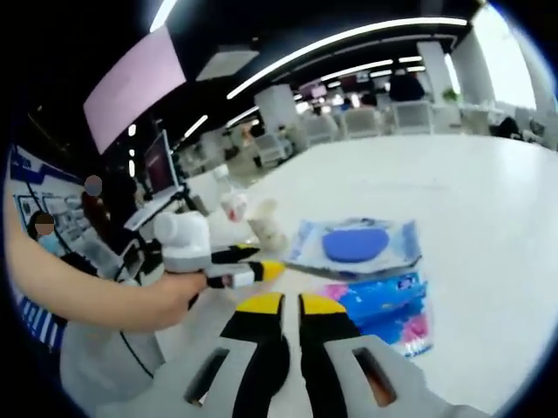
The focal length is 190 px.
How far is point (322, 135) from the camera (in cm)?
292.3
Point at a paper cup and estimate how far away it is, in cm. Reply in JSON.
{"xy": [260, 218], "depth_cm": 31.2}
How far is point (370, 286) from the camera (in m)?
0.201
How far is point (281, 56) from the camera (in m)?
3.034
